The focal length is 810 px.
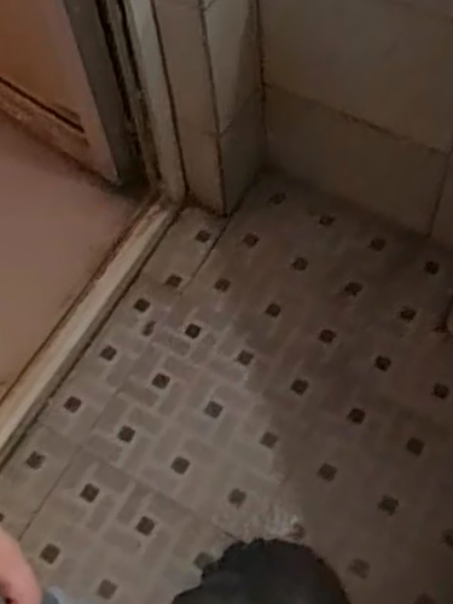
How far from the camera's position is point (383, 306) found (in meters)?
1.39

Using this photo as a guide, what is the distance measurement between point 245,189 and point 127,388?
405mm

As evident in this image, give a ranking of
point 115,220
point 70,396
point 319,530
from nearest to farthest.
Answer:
point 319,530 < point 70,396 < point 115,220

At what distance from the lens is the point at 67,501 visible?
4.159ft

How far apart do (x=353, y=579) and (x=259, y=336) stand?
1.324ft

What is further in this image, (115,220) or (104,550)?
(115,220)

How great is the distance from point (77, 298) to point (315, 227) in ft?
1.44

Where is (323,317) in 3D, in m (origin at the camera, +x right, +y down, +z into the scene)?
(0.165, 0.025, 1.390)

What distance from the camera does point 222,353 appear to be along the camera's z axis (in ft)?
4.49

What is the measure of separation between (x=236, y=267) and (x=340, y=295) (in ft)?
0.62

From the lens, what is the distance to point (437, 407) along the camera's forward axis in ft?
4.28

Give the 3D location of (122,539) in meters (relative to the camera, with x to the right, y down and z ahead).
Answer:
(-0.153, 0.349, 1.238)

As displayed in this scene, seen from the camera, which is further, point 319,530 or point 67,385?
point 67,385

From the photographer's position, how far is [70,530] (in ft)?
4.10

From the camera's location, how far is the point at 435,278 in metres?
1.38

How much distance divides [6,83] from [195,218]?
1.602ft

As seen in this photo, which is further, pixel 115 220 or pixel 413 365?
pixel 115 220

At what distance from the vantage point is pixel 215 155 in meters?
1.40

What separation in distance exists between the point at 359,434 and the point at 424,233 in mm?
367

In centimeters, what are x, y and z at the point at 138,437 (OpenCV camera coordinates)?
(-13.8, 21.3, 130.8)

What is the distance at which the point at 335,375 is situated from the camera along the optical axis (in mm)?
1345

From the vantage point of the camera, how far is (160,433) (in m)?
1.31

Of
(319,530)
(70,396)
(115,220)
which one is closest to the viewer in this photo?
(319,530)
